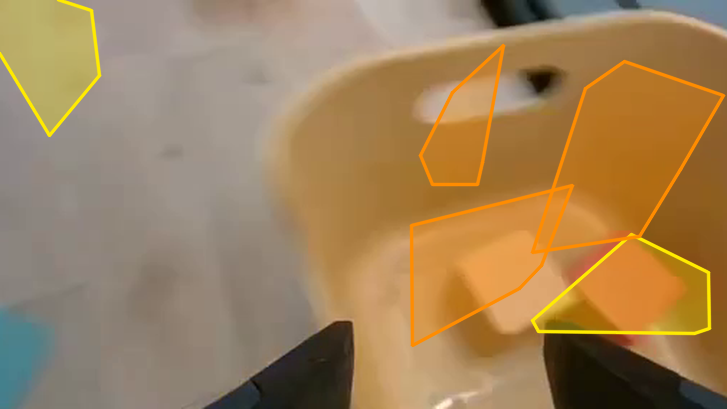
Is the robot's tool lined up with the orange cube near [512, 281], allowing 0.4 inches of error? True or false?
false
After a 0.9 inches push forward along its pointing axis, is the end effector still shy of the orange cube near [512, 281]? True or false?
true
